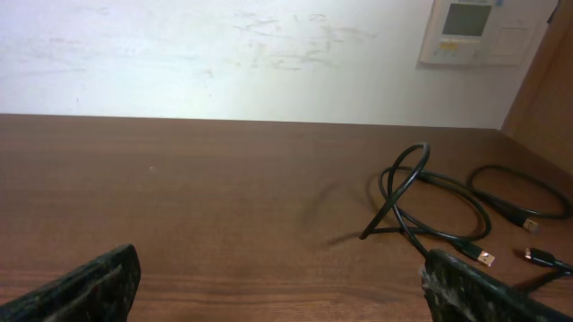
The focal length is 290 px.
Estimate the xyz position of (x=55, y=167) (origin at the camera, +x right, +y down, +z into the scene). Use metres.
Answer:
(-0.341, 0.012, 0.430)

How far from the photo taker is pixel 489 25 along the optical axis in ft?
1.787

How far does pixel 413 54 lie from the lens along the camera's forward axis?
0.573 m

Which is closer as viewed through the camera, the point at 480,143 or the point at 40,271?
the point at 40,271

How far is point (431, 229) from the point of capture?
350 millimetres

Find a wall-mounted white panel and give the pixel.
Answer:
(474, 32)

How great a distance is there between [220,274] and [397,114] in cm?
51.6

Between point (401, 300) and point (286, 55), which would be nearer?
point (401, 300)

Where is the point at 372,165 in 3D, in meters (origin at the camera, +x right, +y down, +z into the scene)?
(0.150, 0.010, 0.492)

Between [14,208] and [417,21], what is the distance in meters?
0.688

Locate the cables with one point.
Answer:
[409, 181]

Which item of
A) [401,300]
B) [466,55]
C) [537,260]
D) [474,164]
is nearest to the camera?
[401,300]

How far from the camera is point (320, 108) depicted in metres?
0.620

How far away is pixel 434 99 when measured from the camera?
0.624 metres

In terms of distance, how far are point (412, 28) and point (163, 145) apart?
20.03 inches

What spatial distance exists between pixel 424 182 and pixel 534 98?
1.180 feet

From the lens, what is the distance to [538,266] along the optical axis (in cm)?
32.0

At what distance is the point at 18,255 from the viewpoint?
0.292m

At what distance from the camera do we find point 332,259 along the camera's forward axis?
1.023ft

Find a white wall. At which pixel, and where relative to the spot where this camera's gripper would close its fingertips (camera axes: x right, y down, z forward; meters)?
(224, 54), offset (-0.114, -0.236, 0.458)
